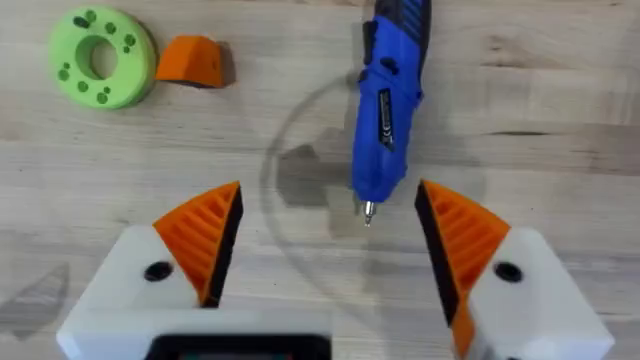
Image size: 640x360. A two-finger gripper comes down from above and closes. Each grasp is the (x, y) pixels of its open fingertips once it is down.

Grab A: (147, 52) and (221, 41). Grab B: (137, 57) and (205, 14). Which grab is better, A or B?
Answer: A

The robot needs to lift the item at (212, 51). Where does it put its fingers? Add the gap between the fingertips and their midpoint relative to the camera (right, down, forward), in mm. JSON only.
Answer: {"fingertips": [[153, 85], [221, 43]], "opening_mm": 63, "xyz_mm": [-105, -84, 278]}

